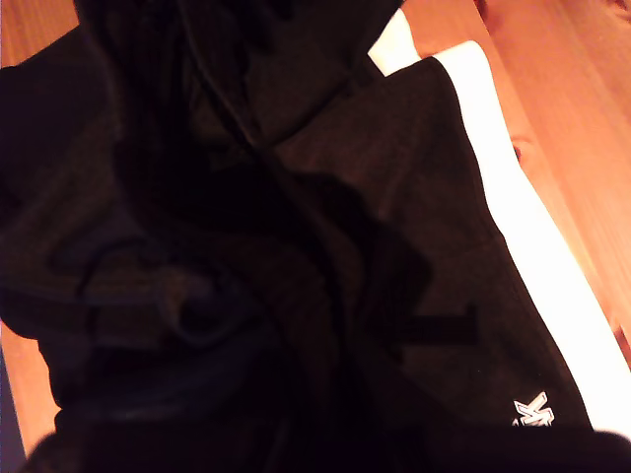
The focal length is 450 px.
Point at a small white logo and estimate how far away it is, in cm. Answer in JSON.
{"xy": [530, 412], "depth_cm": 23.9}
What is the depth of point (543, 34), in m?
0.300
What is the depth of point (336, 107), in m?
0.267
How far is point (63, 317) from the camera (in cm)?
22.3
